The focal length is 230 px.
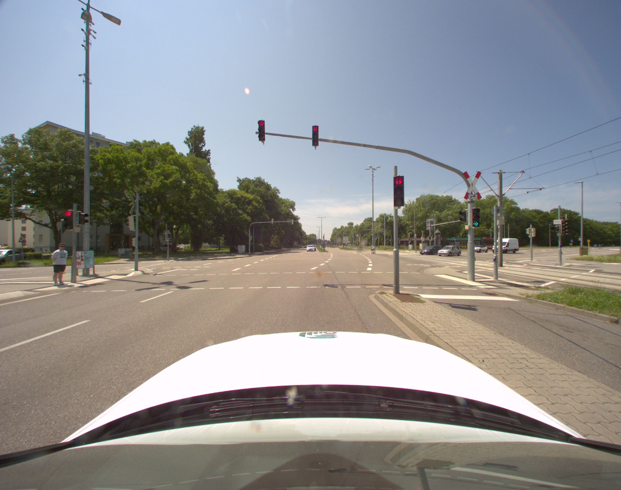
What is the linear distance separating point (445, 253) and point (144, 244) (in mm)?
60376

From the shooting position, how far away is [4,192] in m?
27.1

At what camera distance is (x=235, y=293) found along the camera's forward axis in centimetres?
734

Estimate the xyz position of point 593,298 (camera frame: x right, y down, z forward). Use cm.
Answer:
(677, 131, 565)

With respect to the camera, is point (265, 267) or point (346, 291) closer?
point (346, 291)

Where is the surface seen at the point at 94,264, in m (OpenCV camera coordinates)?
(-11.93, 1.12, 12.61)

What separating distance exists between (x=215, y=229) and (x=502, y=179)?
39188mm

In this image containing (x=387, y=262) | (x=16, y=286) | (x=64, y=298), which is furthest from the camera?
(x=387, y=262)

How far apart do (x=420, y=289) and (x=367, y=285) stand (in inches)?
70.0

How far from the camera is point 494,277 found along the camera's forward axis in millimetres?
10917

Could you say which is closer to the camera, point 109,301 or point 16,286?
point 109,301

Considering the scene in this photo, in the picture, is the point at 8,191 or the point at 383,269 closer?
the point at 383,269

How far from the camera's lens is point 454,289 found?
315 inches

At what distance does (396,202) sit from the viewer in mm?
6228

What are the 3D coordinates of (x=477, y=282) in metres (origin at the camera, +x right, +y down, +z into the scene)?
(6.77, 1.60, 9.64)

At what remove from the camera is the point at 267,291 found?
754 centimetres

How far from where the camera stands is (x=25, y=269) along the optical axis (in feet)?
57.3

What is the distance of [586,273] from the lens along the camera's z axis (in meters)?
13.3

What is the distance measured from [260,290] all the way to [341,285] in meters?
2.94

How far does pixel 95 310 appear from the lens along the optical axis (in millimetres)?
5654

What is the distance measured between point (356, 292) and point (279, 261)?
619 inches

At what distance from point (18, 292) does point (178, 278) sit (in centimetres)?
480

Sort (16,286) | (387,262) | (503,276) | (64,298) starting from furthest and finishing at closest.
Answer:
1. (387,262)
2. (503,276)
3. (16,286)
4. (64,298)
